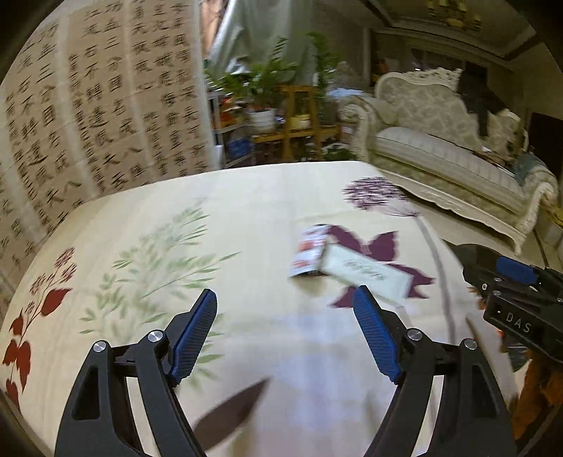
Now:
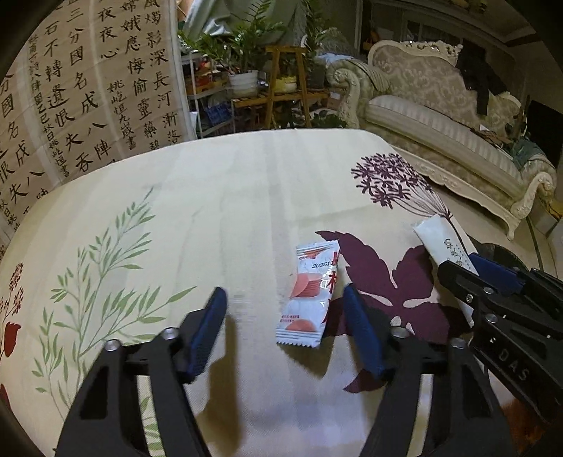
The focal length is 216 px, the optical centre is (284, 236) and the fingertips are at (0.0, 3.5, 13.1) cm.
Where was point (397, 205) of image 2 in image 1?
[375, 210]
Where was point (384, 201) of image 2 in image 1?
[364, 207]
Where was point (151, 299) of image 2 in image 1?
[208, 260]
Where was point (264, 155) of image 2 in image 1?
[281, 181]
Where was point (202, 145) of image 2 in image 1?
[234, 172]
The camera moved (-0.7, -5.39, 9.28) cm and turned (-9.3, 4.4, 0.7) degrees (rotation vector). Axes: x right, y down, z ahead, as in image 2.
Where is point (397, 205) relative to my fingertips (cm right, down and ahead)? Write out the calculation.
Match in image 1: (375, 210)
Lens distortion: too large to triangulate
Depth by eye ≈ 18.7 cm
Right of the camera ≈ 11.0 cm
Down from the camera ≈ -3.0 cm
Offset = (right, down, depth) - fingertips = (11.0, -3.0, 18.7) - (0.0, 3.5, 13.1) = (11.0, -6.5, 5.6) cm
Between the fingers? no
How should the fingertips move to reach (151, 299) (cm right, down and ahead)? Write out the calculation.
Match in image 1: (208, 260)
Lens distortion: too large to triangulate
Depth by eye ≈ 12.8 cm
Right of the camera ≈ -9.4 cm
Down from the camera ≈ 4.5 cm
Offset = (right, down, depth) - fingertips = (-9.4, 4.5, 12.8) - (0.0, 3.5, 13.1) = (-9.4, 1.0, -0.3) cm
Between the fingers? no
